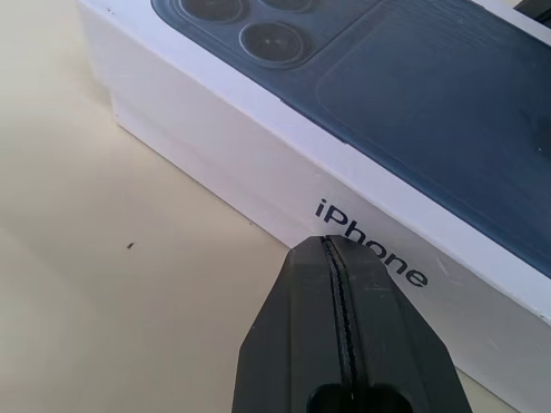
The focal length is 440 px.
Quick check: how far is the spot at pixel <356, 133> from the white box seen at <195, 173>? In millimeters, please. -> 50
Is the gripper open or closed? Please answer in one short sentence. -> The gripper is closed.
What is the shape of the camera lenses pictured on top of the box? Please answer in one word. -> Circular
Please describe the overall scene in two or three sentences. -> A white iPhone box lies diagonally on a pale, cream-coloured surface, with a picture of a dark phone and its camera lenses on the top. A black gripper extends from the bottom edge of the view, with its tip in front of the side of the box. A small dark speck is visible on the surface to the left.
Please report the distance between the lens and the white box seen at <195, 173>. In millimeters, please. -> 122
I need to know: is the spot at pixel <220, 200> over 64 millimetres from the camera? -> Yes.
